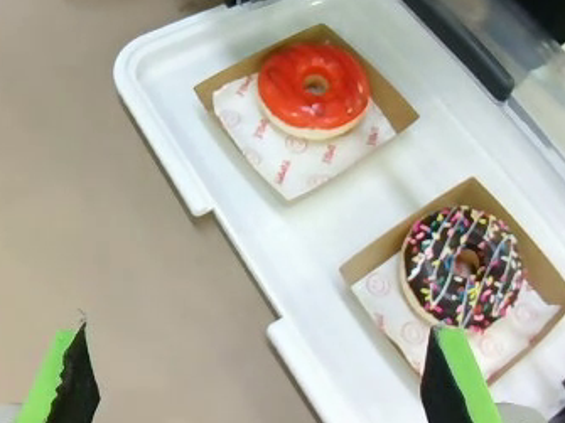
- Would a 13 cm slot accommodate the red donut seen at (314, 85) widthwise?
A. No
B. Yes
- B
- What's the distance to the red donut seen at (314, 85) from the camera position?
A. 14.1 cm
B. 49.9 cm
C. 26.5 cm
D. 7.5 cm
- B
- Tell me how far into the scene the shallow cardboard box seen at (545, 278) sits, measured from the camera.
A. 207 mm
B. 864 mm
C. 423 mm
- C
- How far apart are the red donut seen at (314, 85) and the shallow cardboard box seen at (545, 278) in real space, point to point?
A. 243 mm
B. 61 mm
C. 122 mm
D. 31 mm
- A
